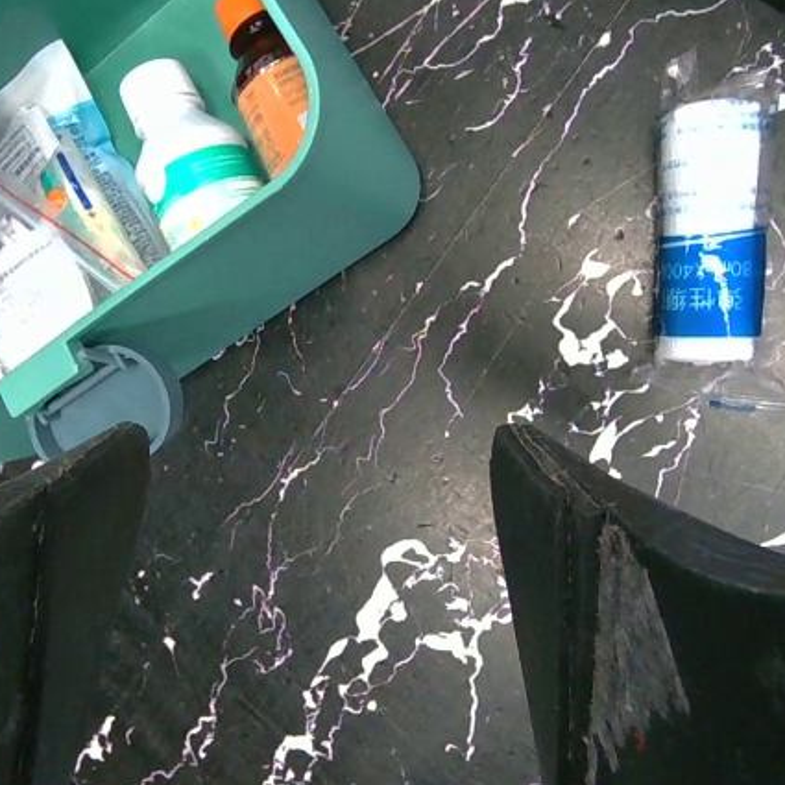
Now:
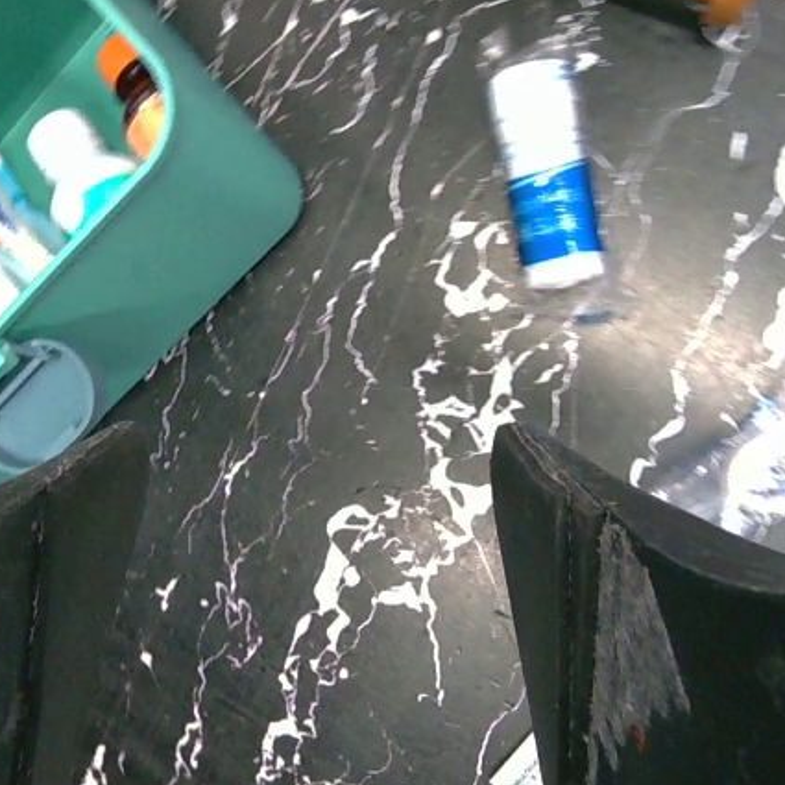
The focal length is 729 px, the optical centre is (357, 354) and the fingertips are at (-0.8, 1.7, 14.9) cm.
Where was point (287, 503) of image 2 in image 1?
[342, 522]
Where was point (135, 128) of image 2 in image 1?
[249, 97]
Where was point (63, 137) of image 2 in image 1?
[164, 89]
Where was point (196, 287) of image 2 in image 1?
[287, 283]
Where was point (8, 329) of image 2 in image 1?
[85, 334]
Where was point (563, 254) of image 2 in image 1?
[714, 335]
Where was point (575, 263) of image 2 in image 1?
[724, 345]
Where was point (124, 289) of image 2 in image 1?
[213, 291]
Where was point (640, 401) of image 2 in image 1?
[756, 501]
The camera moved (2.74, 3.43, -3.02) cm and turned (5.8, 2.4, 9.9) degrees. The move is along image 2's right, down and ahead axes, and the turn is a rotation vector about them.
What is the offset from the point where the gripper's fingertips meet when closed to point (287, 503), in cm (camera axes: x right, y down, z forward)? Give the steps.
Match in image 1: (342, 522)
Lens distortion: small
With the camera's turn undone = (342, 522) rotated by (-5.8, -2.4, -9.9) degrees = (347, 604)
Disparity in y = 604 − 503 = 101 px
Pixels from centre = 604 − 354 = 250 px
Depth = (focal length × move down − pixels from centre × move ahead) ÷ disparity = (729 × 3.43 − 250 × (-3.02)) ÷ 101 = (2500.47 − (-755)) ÷ 101 = 3255.47 ÷ 101 = 32.2 cm
Right of the camera = (x − centre x) × depth ÷ focal length = (287 − 357) × 32.2 ÷ 729 = -3.1 cm
Down from the camera = (y − centre y) × depth ÷ focal length = (503 − 354) × 32.2 ÷ 729 = 6.6 cm
Offset = (right, down, depth) − fingertips = (-3.1, 6.6, 32.2) − (-0.8, 1.7, 14.9) = (-2.3, 4.9, 17.3) cm
Between the fingers? no
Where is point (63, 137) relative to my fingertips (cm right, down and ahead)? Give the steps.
Match in image 1: (164, 89)
Lens distortion: small
With the camera's turn undone = (164, 89) rotated by (-5.8, -2.4, -9.9) degrees = (101, 205)
Disparity in y = 205 − 137 = 68 px
Pixels from centre = 205 − 354 = -149 px
Depth = (focal length × move down − pixels from centre × move ahead) ÷ disparity = (729 × 3.43 − (-149) × (-3.02)) ÷ 68 = (2500.47 − 449.98) ÷ 68 = 2050.49 ÷ 68 = 30.2 cm
Right of the camera = (x − centre x) × depth ÷ focal length = (63 − 357) × 30.2 ÷ 729 = -12.2 cm
Down from the camera = (y − centre y) × depth ÷ focal length = (137 − 354) × 30.2 ÷ 729 = -9.0 cm
Offset = (right, down, depth) − fingertips = (-12.2, -9.0, 30.2) − (-0.8, 1.7, 14.9) = (-11.4, -10.7, 15.3) cm
Between the fingers? no
